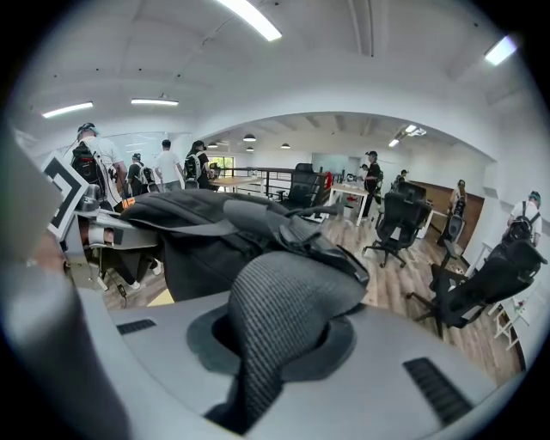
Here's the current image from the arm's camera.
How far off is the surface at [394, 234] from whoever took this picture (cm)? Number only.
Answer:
125.0
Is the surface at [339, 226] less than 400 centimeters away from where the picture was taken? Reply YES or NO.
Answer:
YES.
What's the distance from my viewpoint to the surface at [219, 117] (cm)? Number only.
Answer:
296.5
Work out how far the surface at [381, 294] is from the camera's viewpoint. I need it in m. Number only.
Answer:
1.071
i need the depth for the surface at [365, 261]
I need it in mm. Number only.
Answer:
1574
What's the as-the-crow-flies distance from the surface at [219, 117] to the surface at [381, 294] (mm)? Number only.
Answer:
5107
